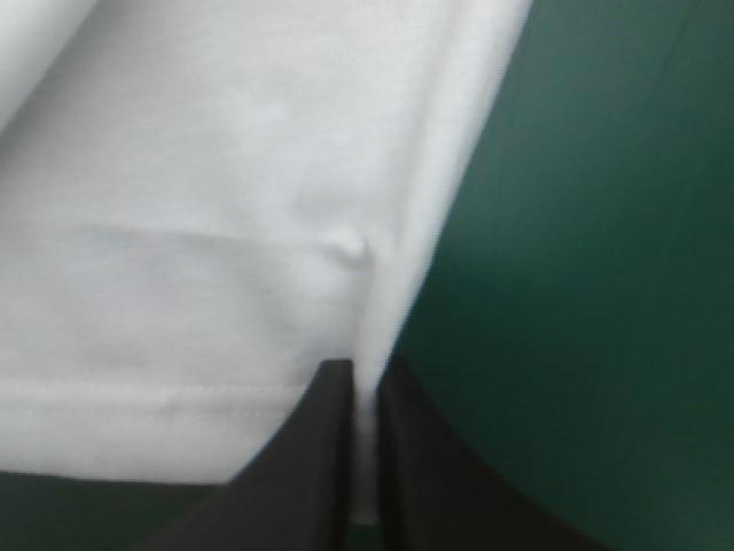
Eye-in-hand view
What distance is point 278,294 from the camera at? Use centimeters. Around 11.0 centimetres.
Give the depth of point 232,258 relative to the camera. Use centimeters. Around 10.8 centimetres.
How far is point 352,502 from where the picture was taken? Use centimeters. Estimated at 11.3 centimetres.
